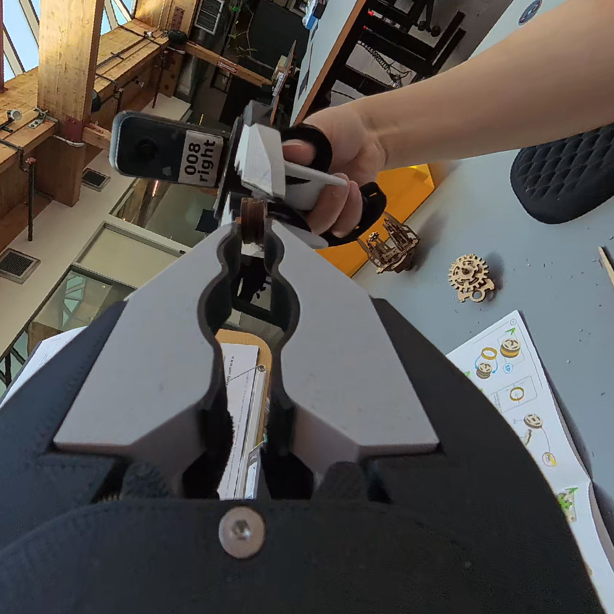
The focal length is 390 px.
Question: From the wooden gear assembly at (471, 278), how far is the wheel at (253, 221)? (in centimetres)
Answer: About 37.1 cm apart.

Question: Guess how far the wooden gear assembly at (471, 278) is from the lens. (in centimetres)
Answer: The depth is 45.6 cm.

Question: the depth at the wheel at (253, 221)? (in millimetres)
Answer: It's 141 mm away.

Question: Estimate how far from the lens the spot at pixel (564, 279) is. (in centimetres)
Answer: It's about 38.2 cm away.

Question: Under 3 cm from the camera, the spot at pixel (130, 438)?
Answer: No

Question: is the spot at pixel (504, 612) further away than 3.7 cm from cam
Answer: Yes

